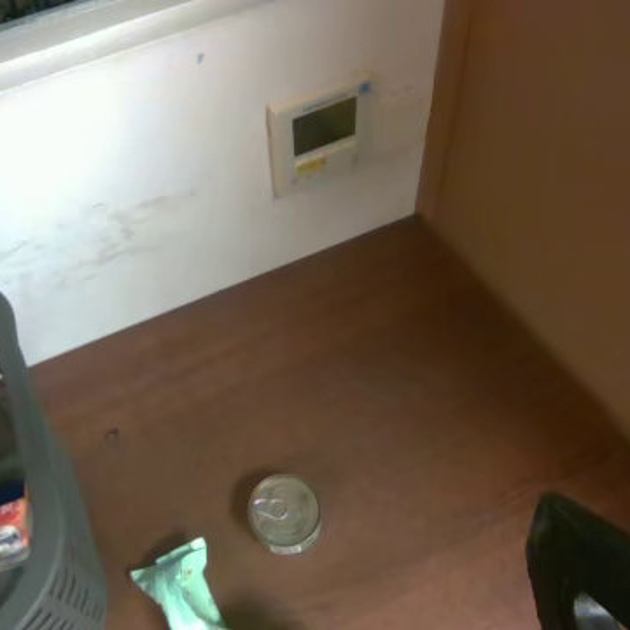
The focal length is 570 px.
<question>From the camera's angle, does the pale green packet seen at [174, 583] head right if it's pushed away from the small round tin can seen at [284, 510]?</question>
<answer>No.</answer>
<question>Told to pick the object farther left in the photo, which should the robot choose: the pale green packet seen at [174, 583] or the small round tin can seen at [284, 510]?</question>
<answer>The pale green packet.</answer>
